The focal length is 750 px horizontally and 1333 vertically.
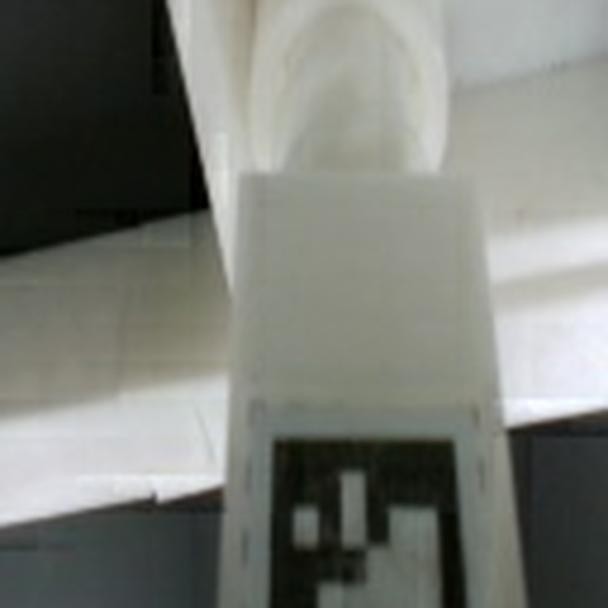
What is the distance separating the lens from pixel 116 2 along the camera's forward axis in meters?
0.153

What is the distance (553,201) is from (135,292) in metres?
0.090

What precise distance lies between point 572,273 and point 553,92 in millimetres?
23

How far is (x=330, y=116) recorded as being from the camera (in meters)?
0.097

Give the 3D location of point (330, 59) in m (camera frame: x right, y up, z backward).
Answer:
(0.004, 0.018, -0.102)

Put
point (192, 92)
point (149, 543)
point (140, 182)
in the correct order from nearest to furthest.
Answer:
point (192, 92) < point (140, 182) < point (149, 543)

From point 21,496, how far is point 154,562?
7.2 cm

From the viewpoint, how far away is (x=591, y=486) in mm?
214

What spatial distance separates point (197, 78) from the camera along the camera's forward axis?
0.123 meters

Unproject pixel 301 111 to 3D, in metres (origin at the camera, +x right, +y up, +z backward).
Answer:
(0.000, 0.014, -0.101)

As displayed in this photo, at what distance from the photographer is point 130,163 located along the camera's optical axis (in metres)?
0.170

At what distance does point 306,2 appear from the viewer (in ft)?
0.373

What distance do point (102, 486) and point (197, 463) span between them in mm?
23

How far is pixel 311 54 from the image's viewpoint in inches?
4.18

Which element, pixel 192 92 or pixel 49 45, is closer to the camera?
pixel 192 92

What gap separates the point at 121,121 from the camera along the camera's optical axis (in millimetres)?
165

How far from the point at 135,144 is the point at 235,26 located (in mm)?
49

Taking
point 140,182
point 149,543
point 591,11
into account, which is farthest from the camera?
point 149,543

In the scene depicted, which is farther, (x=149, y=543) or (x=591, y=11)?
(x=149, y=543)

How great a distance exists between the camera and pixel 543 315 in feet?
0.477

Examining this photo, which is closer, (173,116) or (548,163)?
(548,163)

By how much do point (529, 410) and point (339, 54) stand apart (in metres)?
0.077

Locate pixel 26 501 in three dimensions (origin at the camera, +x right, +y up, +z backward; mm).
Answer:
(-64, -26, -174)
